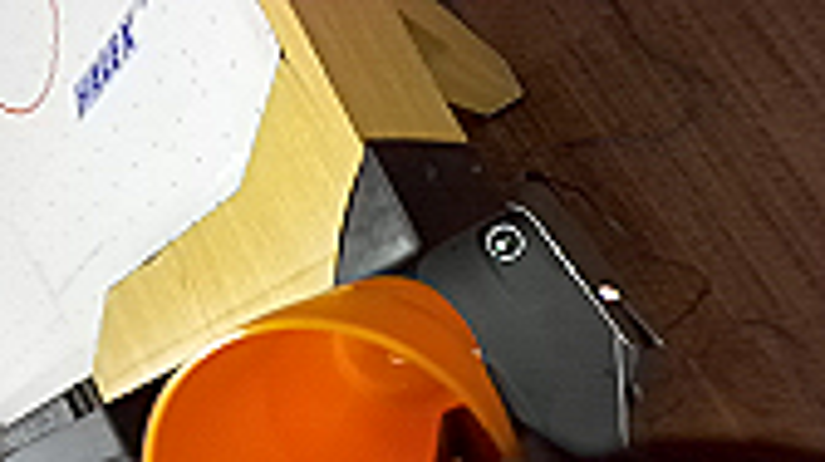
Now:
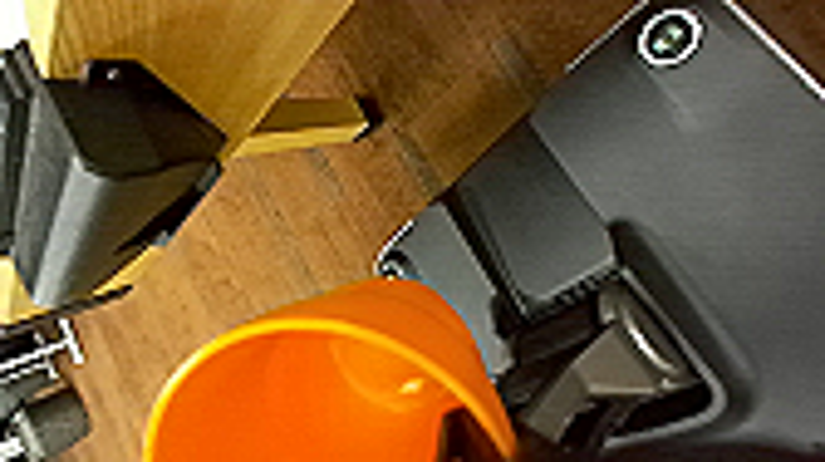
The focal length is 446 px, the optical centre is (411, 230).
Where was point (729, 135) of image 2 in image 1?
[546, 314]
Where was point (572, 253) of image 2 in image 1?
hidden
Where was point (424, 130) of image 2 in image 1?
hidden
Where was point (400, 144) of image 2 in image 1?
hidden
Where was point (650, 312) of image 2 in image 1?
hidden
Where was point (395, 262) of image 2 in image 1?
hidden
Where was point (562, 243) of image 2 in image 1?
hidden
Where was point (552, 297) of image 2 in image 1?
hidden
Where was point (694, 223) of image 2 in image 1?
[528, 370]
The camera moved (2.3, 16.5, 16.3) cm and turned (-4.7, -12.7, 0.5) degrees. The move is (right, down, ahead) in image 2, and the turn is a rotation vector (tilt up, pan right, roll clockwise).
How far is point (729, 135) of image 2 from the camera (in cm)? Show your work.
Same point in image 1: (546, 314)
Lens distortion: small
Corrected for the turn = (546, 314) rotated by (4.7, 12.7, -0.5) degrees = (662, 281)
Parallax in y = 281 - 135 = 146 px
Pixels from centre = 281 - 230 = 51 px
Depth = (focal length * move down - pixels from centre * move ahead) / parallax = (446 * 16.5 - 51 * 16.3) / 146 = (7359 - 831.3) / 146 = 6527.7 / 146 = 44.7 cm
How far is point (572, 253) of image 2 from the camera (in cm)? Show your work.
Same point in image 1: hidden, so can't triangulate
Estimated depth: about 60.6 cm
